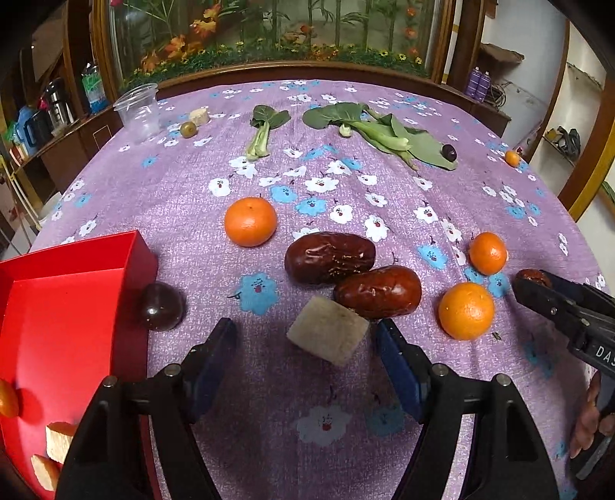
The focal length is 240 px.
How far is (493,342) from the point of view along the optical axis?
114 millimetres

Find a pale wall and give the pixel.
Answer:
[518,69]

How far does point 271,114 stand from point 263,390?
327 millimetres

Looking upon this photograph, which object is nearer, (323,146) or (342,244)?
(342,244)

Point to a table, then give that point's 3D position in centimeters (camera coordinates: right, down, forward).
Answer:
[384,384], at (4.0, 6.5, 10.5)

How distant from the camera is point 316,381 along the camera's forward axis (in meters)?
0.106

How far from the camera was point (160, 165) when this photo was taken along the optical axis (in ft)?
0.717

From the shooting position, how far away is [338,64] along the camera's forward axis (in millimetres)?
860

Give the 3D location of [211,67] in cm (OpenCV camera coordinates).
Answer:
(-45.8, -91.9, 78.6)

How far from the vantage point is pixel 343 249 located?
0.121 metres

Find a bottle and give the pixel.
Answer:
(93,89)

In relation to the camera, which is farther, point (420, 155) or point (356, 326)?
point (420, 155)

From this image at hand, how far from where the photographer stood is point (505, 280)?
0.470 feet

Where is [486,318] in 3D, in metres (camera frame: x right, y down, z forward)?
(0.100, 0.033, 0.100)

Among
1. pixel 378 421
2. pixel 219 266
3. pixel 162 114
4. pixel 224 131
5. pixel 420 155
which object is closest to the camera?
pixel 378 421

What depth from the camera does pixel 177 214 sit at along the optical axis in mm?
169

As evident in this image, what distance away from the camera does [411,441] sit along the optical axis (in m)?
0.084

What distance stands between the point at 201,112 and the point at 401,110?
357 mm

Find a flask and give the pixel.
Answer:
(59, 102)

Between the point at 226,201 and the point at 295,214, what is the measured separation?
57 millimetres
